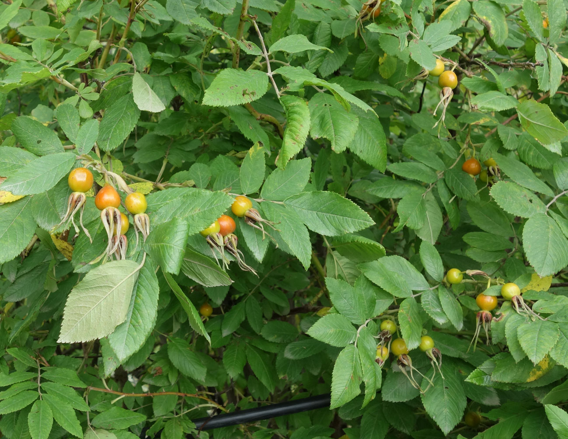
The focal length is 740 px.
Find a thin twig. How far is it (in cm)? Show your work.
Location: (157, 395)
Edge pixels: (87, 388), (228, 410)
Size in pixels = sqrt((228 - 87)^2 + (410 - 388)^2) = 143 px
True size ≈ 18.3 cm
Distance = focal length * true size / size in pixels = 740 * 18.3 / 143 = 94.7 cm
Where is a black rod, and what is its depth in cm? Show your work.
Location: (263, 412)
Edge pixels: (196, 425), (329, 399)
Size in pixels = sqrt((329 - 196)^2 + (425 - 399)^2) = 136 px
True size ≈ 17.1 cm
Distance = focal length * true size / size in pixels = 740 * 17.1 / 136 = 93.0 cm
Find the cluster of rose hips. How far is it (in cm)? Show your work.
Location: (108, 212)
Edge pixels: (67, 180), (144, 239)
Size in pixels = sqrt((144 - 67)^2 + (239 - 180)^2) = 97 px
True size ≈ 8.1 cm
Distance = focal length * true size / size in pixels = 740 * 8.1 / 97 = 61.8 cm
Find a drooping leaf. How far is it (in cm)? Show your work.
Location: (99, 302)
Edge pixels: (65, 342), (133, 260)
Size in pixels = sqrt((133 - 65)^2 + (342 - 260)^2) = 107 px
True size ≈ 8.3 cm
Distance = focal length * true size / size in pixels = 740 * 8.3 / 107 = 57.4 cm
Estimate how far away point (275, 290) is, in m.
1.017
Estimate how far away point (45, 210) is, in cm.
67.2
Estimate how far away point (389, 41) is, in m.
0.820
